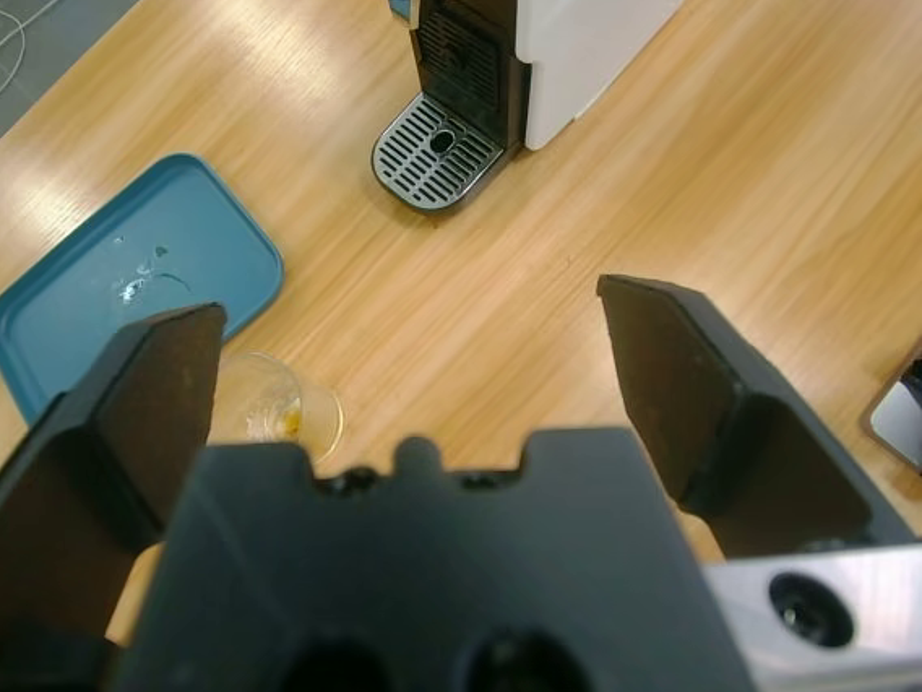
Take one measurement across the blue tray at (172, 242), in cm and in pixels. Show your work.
True size ≈ 24.2 cm
Edge pixels: (13, 398), (242, 209)
Size in pixels = √((242 - 13)² + (398 - 209)²) = 297 px
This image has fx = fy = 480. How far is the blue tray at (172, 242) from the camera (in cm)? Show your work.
Depth = focal length × true size / size in pixels = 480 × 24.2 / 297 = 39.1 cm
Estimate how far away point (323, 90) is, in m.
0.41
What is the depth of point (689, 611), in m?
0.04
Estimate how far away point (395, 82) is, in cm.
40.3
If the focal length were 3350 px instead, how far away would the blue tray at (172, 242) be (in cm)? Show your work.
Depth = focal length × true size / size in pixels = 3350 × 24.2 / 297 = 273.0 cm
